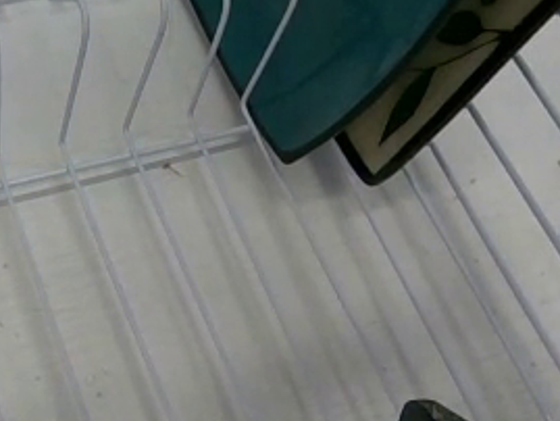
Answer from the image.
What distance separates point [336, 124] from the camera? [meters] Number only.
0.346
Please tell me the depth of point [425, 17] as seen from the camera. [meters] Number only.
0.308
Range to point [55, 203]? [meters] Number only.
0.356
